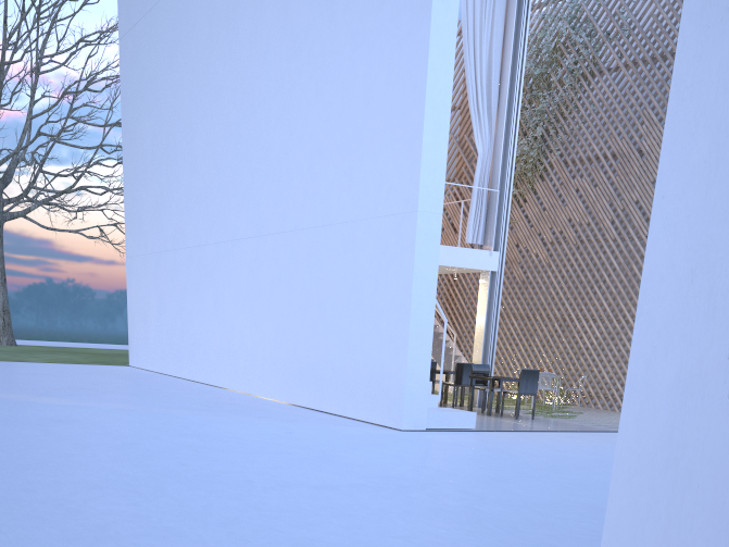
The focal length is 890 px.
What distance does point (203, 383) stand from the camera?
1038cm

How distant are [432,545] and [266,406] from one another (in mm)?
5142

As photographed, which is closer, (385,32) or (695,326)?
(695,326)

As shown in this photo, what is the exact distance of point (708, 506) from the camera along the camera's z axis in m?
1.55

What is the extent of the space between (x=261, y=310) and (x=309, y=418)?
79.9 inches

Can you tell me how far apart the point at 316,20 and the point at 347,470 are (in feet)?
14.8

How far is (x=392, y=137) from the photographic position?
6.85 metres

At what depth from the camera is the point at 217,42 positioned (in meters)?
10.0

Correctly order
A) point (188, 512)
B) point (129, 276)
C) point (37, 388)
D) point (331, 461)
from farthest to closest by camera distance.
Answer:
point (129, 276) > point (37, 388) > point (331, 461) > point (188, 512)

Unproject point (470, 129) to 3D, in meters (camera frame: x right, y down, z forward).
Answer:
(1.28, -1.56, 12.39)

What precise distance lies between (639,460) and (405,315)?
15.7 ft

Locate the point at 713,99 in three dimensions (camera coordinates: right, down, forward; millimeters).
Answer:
(575, -260, 1721)

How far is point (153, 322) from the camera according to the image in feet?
39.4

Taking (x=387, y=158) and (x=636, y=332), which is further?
(x=387, y=158)

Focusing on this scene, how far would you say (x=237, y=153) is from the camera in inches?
373

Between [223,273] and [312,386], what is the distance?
2.39 meters

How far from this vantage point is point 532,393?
7.95 meters

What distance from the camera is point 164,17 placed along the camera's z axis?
1156 centimetres

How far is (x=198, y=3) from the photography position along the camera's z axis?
1054 cm

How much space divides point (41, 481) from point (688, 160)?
2.77 meters

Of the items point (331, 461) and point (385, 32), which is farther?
point (385, 32)

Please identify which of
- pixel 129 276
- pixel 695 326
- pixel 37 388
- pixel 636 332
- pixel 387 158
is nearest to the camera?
pixel 695 326

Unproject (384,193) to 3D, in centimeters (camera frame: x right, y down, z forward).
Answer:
(13, -49, 690)
